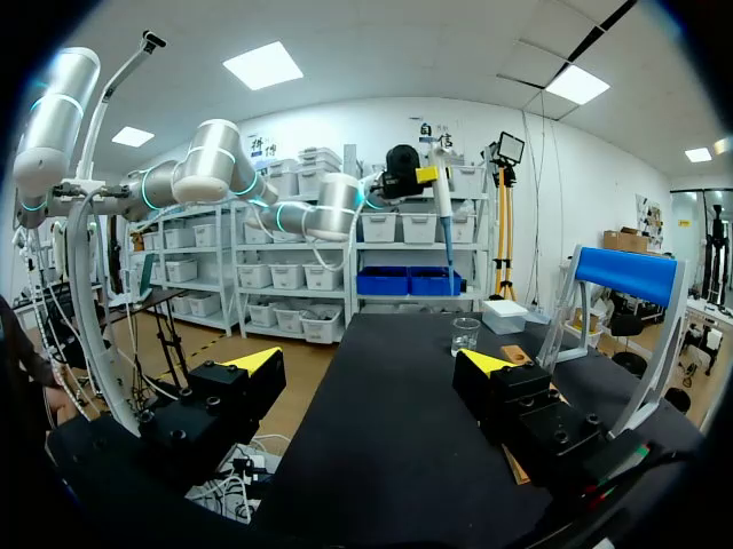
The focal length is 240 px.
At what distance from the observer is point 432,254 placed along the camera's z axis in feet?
7.948

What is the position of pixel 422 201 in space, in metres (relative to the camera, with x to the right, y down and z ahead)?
(0.484, -0.630, 2.228)

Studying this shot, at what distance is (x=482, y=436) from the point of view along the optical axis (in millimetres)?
260

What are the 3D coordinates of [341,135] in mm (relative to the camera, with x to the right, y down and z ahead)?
(-325, -1450, 2361)

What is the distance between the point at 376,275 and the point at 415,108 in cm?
190.0

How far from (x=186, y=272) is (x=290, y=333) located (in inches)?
65.74

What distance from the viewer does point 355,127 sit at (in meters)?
2.335

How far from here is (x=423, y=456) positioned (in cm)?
24.1

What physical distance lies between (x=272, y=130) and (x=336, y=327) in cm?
240.3

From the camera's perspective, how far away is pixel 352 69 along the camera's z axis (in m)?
1.723

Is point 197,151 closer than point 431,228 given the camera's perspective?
Yes

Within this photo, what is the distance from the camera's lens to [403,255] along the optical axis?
245.8 centimetres

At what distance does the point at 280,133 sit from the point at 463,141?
2.112m

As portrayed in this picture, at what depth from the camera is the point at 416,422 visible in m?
0.312

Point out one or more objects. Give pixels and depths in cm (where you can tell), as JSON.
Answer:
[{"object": "raised pipette", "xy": [441, 206], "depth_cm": 39.6}, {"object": "beaker", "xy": [466, 334]}]

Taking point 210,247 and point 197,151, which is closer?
point 197,151

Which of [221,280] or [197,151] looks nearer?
[197,151]

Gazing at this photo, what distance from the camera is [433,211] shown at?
7.335 ft
